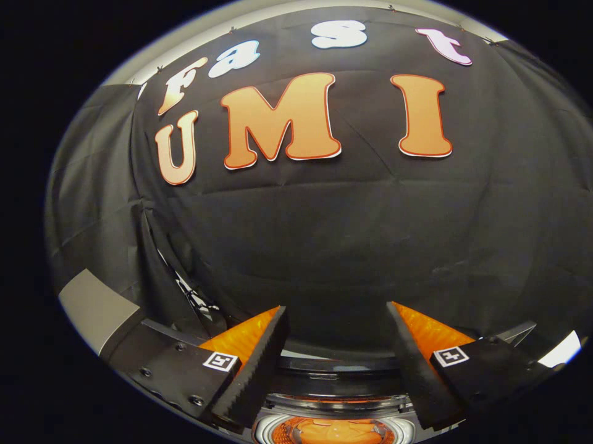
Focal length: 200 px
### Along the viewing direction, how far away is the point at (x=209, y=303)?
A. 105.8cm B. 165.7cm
A

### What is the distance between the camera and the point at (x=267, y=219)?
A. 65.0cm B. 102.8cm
A

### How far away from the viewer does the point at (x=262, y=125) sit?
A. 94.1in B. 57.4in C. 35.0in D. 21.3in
D

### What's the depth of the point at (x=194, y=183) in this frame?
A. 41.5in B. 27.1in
B

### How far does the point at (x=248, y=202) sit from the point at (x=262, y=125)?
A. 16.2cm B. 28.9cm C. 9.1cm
B

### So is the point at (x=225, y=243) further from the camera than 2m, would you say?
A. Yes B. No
B

